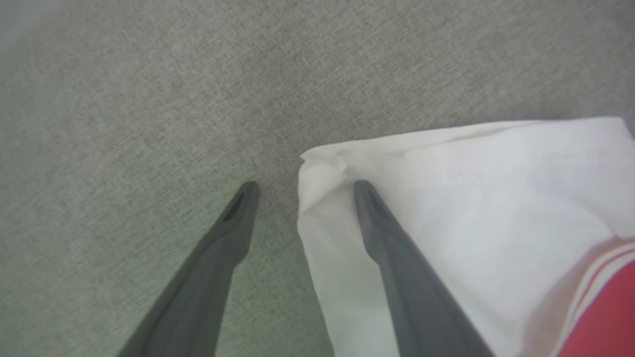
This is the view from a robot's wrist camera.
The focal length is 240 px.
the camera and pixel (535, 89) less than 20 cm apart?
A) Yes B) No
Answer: A
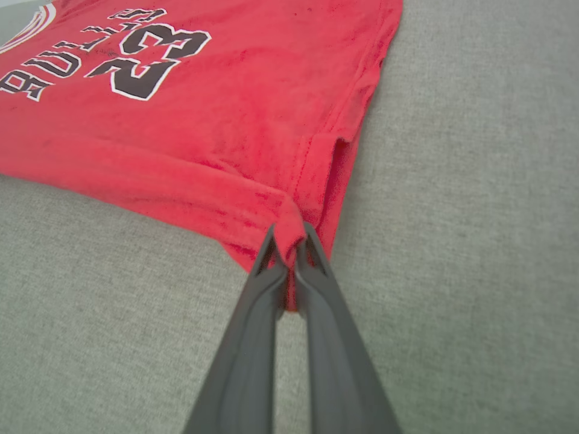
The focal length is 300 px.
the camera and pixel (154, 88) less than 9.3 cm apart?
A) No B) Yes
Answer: A
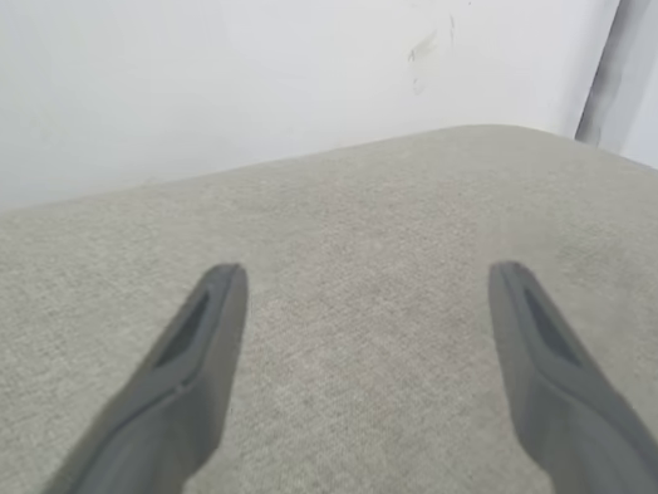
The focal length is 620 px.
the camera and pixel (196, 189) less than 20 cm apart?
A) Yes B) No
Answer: B
